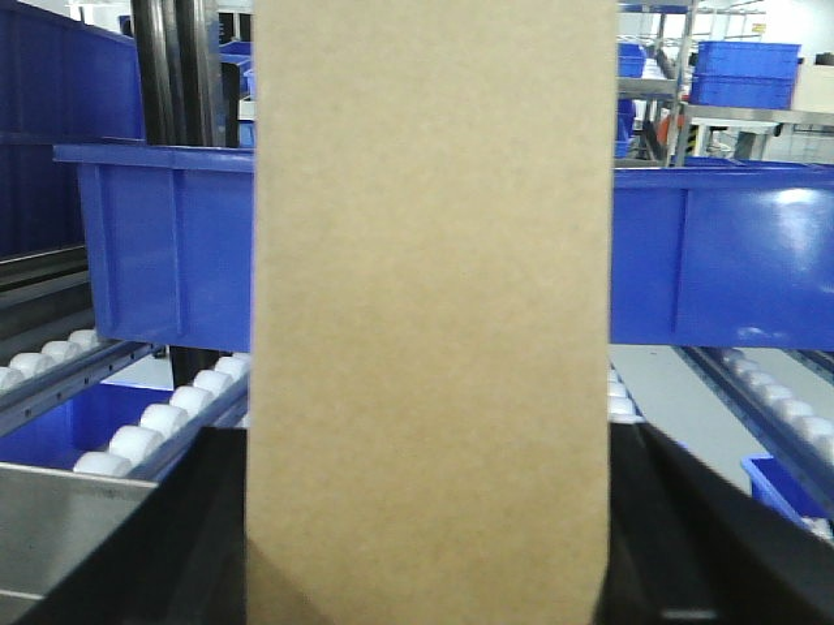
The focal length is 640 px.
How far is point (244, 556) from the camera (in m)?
0.078
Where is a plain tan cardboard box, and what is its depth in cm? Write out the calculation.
Location: (430, 301)
Edges: (254, 309), (607, 315)
Span in pixels = sqrt((607 - 254)^2 + (315 - 309)^2) = 353 px
Physical span ≈ 4.3 cm
Depth = focal length * physical span / span in pixels = 640 * 4.3 / 353 = 7.8 cm
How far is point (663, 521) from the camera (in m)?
0.079
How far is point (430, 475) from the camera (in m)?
0.077
